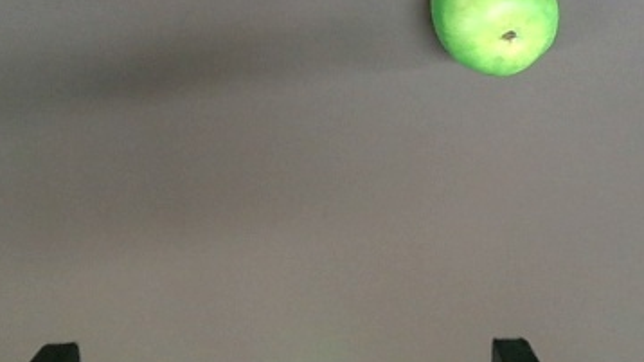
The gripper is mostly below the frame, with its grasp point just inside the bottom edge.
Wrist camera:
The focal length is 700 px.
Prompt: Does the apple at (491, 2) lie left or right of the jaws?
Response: Right

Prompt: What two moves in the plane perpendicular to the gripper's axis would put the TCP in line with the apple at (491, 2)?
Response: Right: 110 mm / up: 88 mm

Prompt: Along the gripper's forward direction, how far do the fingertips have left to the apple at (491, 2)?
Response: 270 mm

